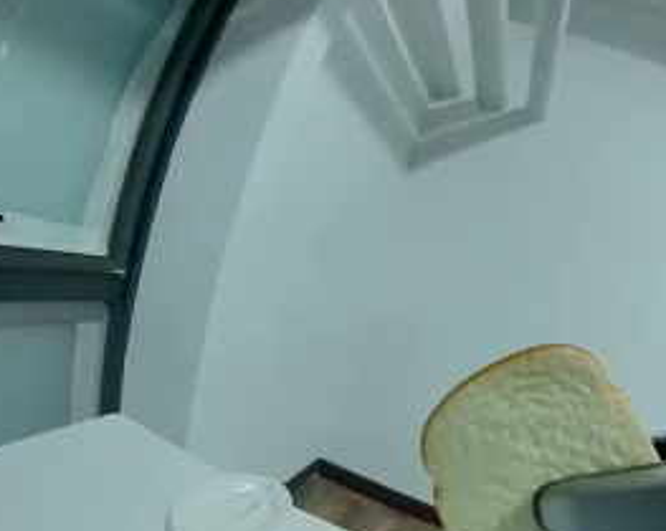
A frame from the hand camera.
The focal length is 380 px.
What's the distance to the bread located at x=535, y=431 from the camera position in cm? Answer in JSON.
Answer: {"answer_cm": 13.5}
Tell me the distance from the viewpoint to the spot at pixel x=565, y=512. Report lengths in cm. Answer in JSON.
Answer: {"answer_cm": 11.2}
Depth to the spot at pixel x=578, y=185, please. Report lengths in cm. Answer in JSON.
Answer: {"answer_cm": 142.6}
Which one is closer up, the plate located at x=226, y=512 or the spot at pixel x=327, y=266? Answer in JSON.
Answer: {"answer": "plate located at x=226, y=512"}
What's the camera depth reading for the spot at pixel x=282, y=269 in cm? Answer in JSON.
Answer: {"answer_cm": 110.4}
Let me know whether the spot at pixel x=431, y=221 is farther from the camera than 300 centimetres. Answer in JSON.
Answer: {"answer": false}
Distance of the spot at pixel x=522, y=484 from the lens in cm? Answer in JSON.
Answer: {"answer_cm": 13.1}
